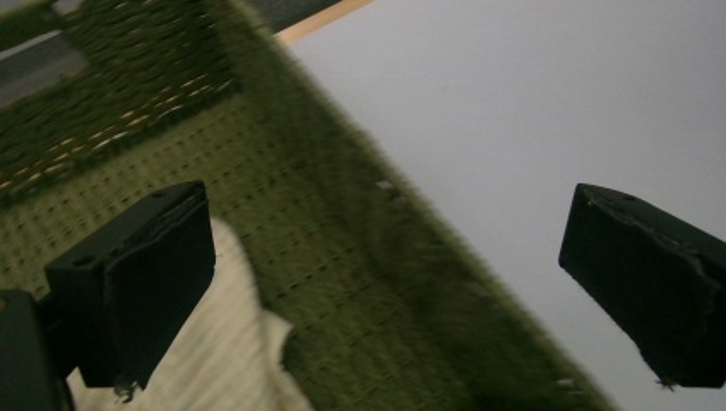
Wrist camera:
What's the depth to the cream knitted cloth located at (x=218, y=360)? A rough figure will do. About 18 cm.
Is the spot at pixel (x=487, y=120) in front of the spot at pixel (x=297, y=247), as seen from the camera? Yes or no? No.
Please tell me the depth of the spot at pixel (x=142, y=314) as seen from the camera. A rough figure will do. About 7 cm.
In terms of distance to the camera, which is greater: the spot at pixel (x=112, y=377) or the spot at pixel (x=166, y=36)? The spot at pixel (x=166, y=36).
